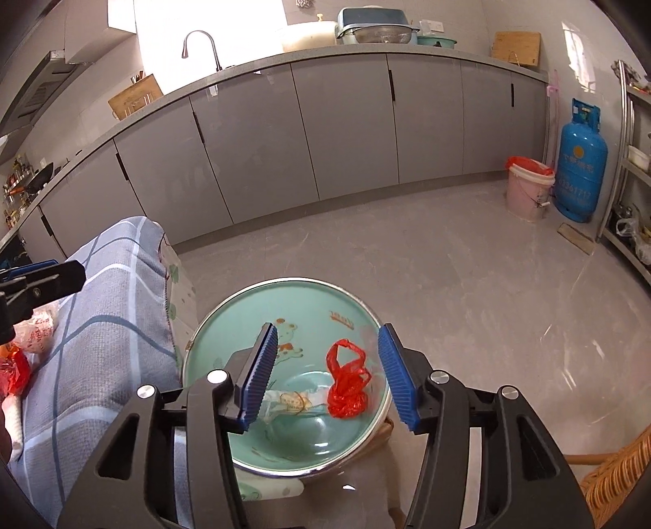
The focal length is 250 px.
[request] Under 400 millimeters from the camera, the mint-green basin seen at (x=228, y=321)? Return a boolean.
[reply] True
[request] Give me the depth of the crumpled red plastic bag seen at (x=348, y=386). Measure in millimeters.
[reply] 321 millimeters.
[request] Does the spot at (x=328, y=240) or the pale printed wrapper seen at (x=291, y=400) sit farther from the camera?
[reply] The spot at (x=328, y=240).
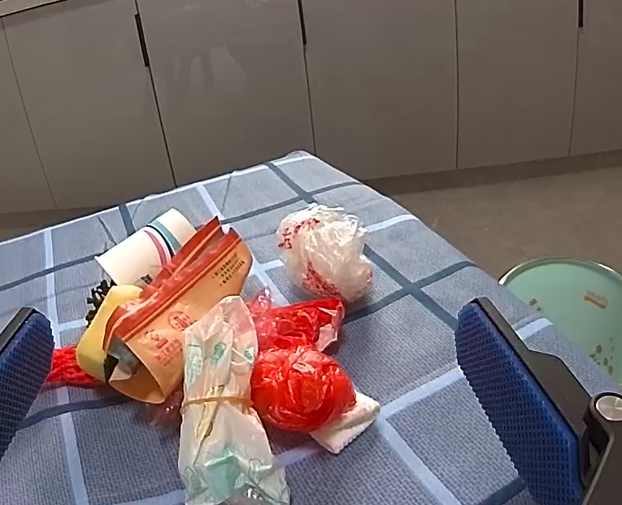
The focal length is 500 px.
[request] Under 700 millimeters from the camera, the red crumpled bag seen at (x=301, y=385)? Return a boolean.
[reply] True
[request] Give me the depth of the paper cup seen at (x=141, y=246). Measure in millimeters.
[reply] 422 millimeters.
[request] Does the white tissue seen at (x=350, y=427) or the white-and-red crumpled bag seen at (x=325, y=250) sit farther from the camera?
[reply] The white-and-red crumpled bag.
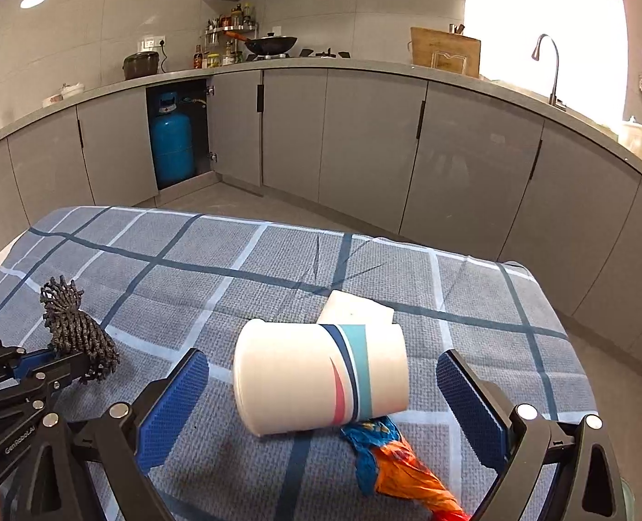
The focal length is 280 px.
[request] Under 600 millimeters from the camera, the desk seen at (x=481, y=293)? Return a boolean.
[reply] True
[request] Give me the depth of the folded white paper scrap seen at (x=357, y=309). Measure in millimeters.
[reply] 213 millimeters.
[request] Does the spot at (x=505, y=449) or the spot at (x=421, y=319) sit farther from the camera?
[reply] The spot at (x=421, y=319).
